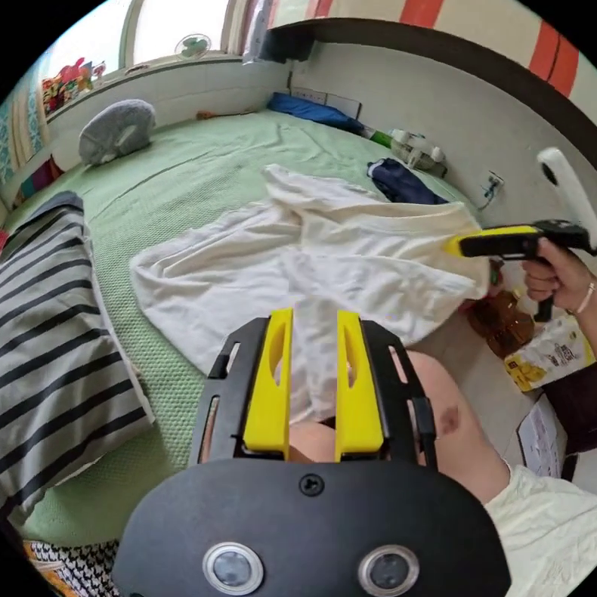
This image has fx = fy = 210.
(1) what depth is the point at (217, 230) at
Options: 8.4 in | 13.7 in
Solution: 13.7 in
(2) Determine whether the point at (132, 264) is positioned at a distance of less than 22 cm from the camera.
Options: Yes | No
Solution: No
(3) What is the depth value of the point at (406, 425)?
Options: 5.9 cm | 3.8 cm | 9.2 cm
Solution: 5.9 cm
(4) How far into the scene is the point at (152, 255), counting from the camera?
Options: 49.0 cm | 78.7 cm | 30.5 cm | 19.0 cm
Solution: 30.5 cm
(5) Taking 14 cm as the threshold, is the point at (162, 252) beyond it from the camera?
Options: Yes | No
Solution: Yes
